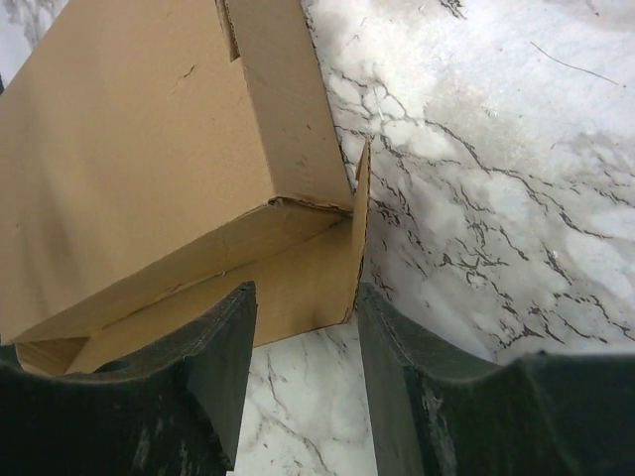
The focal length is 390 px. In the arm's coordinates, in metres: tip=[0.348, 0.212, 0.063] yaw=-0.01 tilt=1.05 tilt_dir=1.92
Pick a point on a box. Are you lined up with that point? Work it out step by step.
Box: at (173, 173)
Going straight down, the gripper lands at: (338, 288)
Error right in the image ≈ -0.058 m
Error up in the image ≈ 0.052 m
Image right, in the arm's axes = (cos(yaw), sin(yaw)) = (cos(-0.01), sin(-0.01)) = (1.000, -0.010)
Image up, in the arm's axes = (-sin(yaw), cos(yaw)) = (0.010, 1.000)
Move = error right · image right + error up · image up = -0.058 · (1.000, -0.010) + 0.052 · (0.010, 1.000) = (-0.057, 0.053) m
New position = tip + move = (0.348, 0.212) + (-0.057, 0.053) = (0.291, 0.265) m
Length of the move = √((-0.057)² + 0.053²) = 0.078 m
Lined up (within 0.02 m)? 0.078 ≥ 0.02, so no
